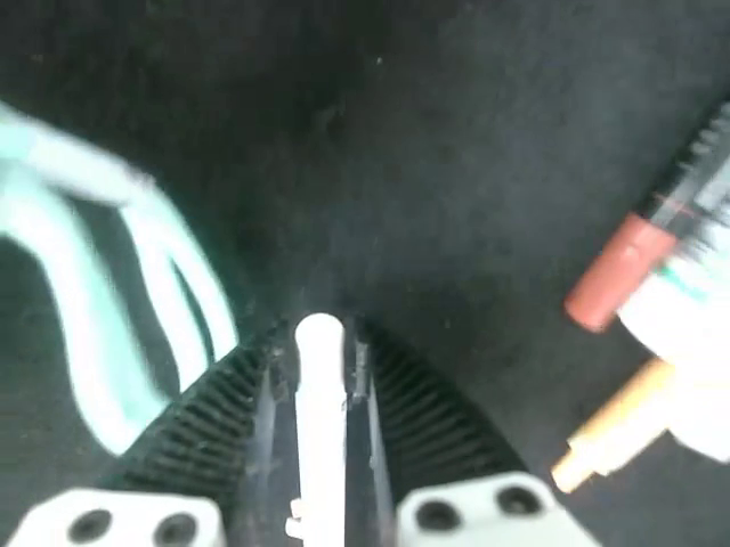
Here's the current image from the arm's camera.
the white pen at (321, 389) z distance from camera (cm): 12.5
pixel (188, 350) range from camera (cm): 13.3
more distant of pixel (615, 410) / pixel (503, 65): pixel (615, 410)
